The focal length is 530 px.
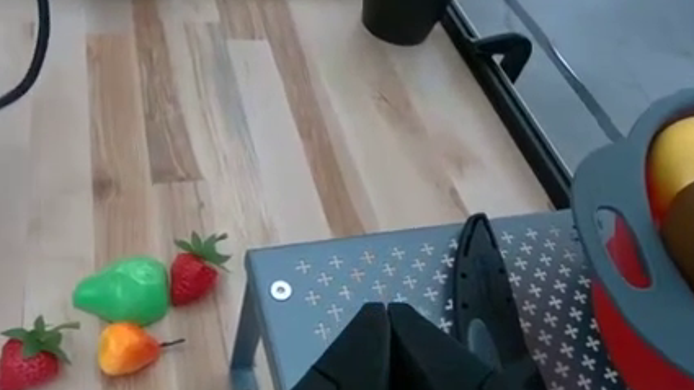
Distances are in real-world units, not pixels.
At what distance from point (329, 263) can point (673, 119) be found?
6.53 inches

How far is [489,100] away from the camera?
0.595 m

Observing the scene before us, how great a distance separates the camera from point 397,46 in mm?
619

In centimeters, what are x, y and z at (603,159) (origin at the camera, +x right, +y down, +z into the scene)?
(9.9, -1.4, 20.9)

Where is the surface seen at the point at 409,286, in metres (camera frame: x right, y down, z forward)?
(0.029, 0.043, 0.246)

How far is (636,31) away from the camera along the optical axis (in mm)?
2721

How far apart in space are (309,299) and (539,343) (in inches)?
4.31

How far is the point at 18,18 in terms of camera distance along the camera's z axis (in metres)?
0.501

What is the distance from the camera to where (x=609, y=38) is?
2607 millimetres

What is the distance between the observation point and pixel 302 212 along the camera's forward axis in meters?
0.433

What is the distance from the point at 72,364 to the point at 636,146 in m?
0.325

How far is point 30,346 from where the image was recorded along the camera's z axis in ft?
0.946

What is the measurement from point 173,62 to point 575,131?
187.0cm

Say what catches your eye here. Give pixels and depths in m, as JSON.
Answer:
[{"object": "black-handled knife", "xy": [477, 291], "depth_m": 0.239}]

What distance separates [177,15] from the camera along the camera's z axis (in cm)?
55.9

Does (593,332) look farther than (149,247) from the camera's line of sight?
No

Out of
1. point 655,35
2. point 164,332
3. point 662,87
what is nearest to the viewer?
point 164,332

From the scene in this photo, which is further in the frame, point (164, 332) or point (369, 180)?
point (369, 180)
